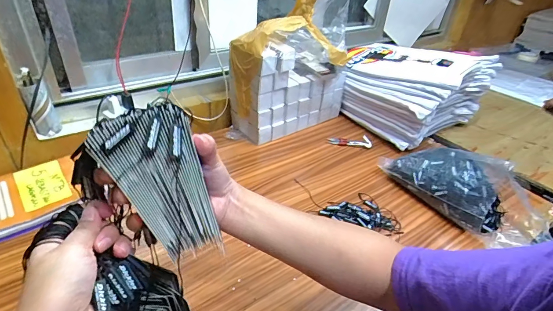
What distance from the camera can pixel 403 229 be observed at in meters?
0.607

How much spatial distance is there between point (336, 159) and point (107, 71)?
55.1 cm

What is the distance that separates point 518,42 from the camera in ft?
5.506

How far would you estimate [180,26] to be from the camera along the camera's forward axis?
776 mm

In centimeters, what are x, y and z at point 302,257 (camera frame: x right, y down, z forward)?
(2.9, 11.2, 37.0)

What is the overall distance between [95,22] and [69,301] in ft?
2.126

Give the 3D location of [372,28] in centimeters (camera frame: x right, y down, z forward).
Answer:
(33.6, -44.3, 117.2)

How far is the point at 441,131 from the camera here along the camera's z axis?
0.878m

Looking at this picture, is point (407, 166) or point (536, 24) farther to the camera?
point (536, 24)

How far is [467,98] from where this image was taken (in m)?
0.865

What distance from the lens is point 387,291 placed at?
365 millimetres

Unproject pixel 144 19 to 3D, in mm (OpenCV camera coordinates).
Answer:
(-300, -310, 764)

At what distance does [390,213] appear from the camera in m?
0.636

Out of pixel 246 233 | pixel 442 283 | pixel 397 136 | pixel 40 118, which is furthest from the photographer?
pixel 397 136

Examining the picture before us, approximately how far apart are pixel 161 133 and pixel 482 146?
2.733ft

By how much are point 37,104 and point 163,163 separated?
0.503m

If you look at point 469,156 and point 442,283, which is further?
point 469,156

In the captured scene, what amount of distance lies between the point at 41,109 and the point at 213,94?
37.3cm

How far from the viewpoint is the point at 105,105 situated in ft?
2.334

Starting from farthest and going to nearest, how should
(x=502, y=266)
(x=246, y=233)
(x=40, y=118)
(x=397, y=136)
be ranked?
(x=397, y=136) > (x=40, y=118) > (x=246, y=233) > (x=502, y=266)

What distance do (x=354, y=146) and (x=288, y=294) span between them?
44.4 cm

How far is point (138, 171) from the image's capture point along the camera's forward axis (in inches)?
10.55
